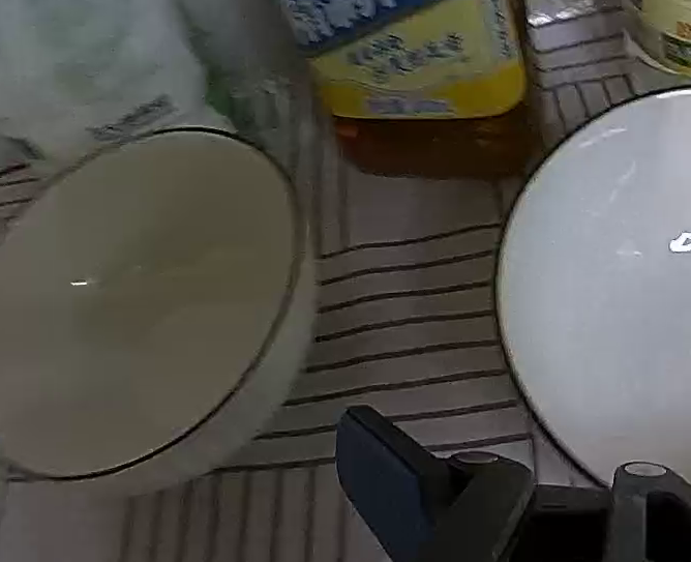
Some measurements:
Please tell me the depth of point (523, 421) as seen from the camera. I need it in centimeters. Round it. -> about 22 centimeters
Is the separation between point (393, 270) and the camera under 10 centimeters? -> nope
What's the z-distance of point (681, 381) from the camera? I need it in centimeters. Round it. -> about 21 centimeters
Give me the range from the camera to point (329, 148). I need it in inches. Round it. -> about 12 inches
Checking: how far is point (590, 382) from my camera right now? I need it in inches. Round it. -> about 8 inches
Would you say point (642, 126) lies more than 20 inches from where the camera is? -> nope
